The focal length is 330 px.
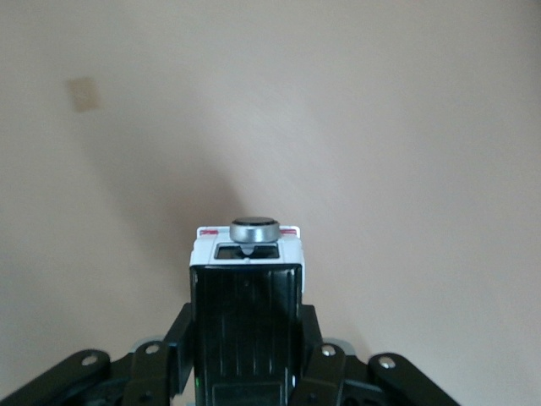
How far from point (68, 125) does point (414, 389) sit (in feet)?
1.087

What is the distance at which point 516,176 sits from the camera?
1.133 feet

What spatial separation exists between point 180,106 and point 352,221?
0.665 ft

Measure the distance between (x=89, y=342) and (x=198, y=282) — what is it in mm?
277

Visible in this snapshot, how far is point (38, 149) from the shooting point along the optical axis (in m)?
0.298

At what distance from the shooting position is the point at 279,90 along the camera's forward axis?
1.022 feet

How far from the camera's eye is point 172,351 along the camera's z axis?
0.120 metres

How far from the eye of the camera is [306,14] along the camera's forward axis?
305 millimetres

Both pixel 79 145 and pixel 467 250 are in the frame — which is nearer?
pixel 79 145

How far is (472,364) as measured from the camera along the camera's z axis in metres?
0.371

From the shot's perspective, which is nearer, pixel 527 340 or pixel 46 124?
pixel 46 124

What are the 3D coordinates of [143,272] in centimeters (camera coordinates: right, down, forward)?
(-12.8, 6.8, 32.2)

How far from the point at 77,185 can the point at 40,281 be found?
101mm

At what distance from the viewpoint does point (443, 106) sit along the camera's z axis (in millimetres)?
328

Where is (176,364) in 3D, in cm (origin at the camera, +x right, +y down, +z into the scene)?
(-3.6, 6.0, 12.2)

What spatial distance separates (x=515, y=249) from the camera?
14.04 inches

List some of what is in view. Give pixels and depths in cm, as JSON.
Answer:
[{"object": "jeep", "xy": [246, 295], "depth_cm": 12.5}]

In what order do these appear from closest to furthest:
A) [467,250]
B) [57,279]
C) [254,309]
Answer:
[254,309], [57,279], [467,250]
